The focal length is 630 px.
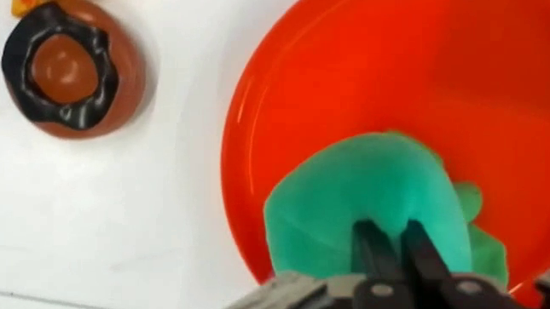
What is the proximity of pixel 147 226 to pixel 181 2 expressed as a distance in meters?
0.106

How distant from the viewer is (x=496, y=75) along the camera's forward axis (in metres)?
0.283

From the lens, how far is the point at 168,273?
303 millimetres

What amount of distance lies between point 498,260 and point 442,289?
0.163m

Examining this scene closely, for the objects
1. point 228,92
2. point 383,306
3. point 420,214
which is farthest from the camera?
point 228,92

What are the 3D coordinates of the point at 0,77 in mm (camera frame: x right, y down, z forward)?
(-126, -35, 292)

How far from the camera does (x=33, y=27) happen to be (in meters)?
0.265

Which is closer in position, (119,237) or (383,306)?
(383,306)

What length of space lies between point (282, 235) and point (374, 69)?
131 mm

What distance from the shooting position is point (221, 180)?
0.976ft

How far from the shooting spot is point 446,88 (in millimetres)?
285

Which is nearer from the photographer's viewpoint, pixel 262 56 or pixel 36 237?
pixel 262 56

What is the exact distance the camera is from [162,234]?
30.1cm

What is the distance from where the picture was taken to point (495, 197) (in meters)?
0.289

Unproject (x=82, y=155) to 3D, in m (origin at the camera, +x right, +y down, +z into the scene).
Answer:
(-0.091, 0.001, 0.297)

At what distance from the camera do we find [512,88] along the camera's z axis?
0.284 meters

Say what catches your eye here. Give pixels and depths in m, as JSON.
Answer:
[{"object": "brown toy donut", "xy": [123, 83], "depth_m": 0.268}, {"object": "plate", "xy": [507, 61], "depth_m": 0.282}, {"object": "plushie", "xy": [350, 185], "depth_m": 0.167}]
